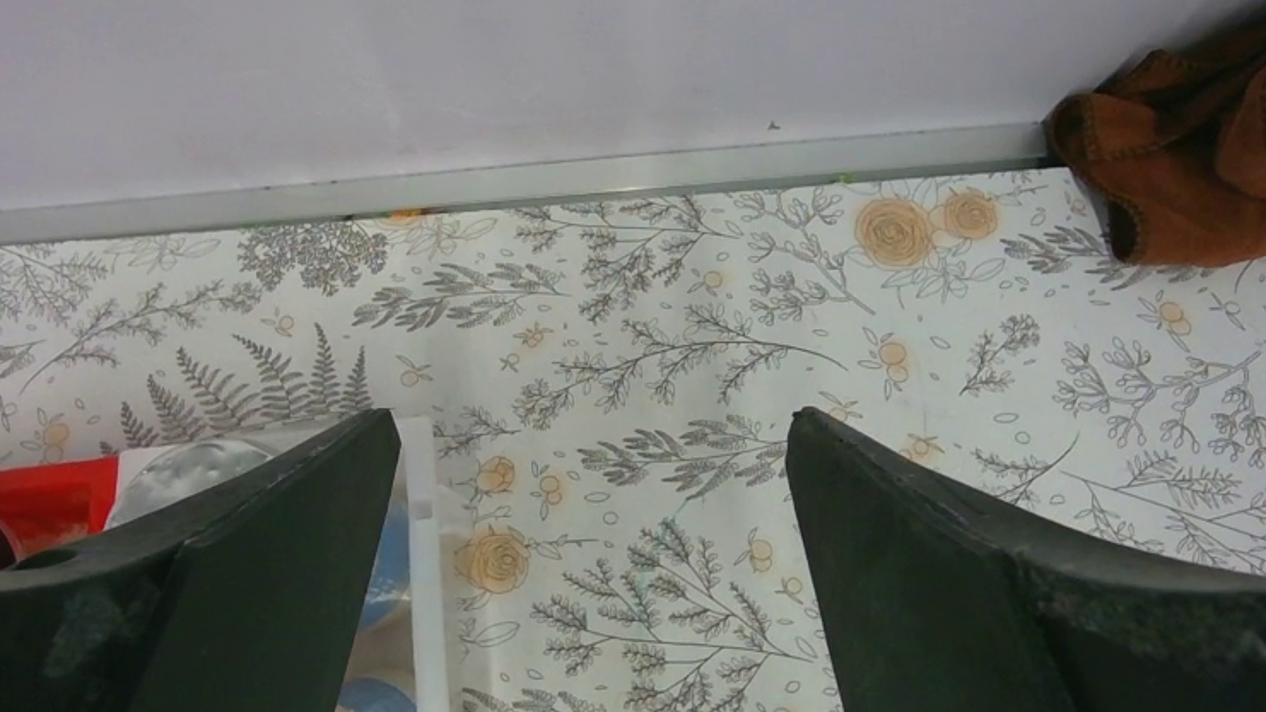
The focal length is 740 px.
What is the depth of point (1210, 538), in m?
0.33
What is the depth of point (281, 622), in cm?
9.7
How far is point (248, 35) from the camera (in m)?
0.31
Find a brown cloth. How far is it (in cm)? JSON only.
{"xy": [1184, 139], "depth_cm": 36.0}
